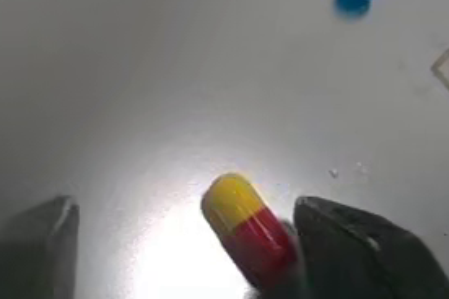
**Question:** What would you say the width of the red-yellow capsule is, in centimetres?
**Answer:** 1.0 centimeters.

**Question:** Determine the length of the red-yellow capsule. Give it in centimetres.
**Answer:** 1.9 centimeters.

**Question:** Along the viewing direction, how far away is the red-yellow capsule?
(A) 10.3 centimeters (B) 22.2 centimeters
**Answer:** (A)

